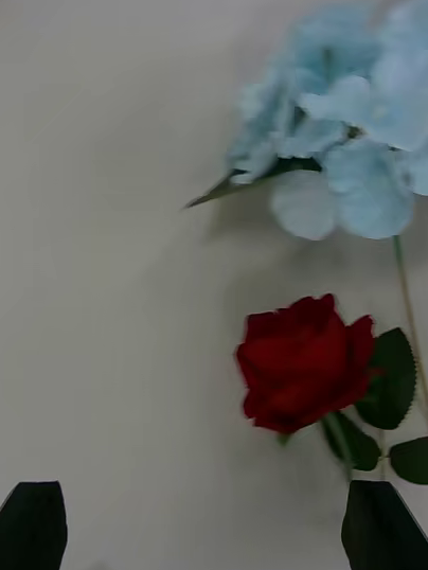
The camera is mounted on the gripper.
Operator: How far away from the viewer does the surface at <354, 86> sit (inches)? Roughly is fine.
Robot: About 8 inches.
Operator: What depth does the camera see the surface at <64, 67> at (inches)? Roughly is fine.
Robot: 10 inches or so.
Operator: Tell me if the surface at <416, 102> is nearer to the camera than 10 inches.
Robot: yes
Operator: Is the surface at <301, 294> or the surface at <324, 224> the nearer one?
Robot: I'd say the surface at <324, 224>.
